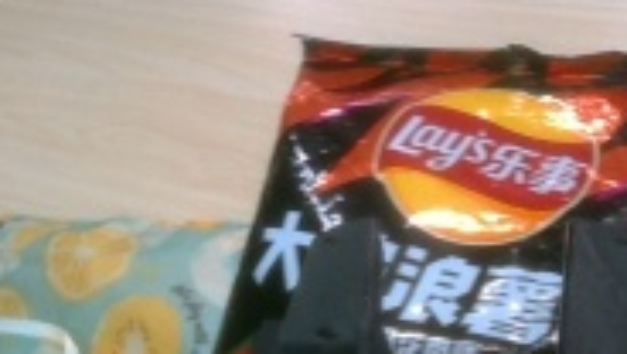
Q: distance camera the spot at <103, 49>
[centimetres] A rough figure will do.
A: 52 centimetres from the camera.
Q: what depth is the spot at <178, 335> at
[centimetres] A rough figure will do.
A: The depth is 31 centimetres.
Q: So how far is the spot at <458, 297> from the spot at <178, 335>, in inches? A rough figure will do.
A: About 6 inches, straight-line.
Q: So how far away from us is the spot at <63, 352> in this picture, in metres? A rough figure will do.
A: It's roughly 0.32 metres from the lens.
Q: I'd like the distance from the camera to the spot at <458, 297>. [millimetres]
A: Its depth is about 185 millimetres.
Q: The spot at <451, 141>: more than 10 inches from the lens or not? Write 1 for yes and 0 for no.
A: 0
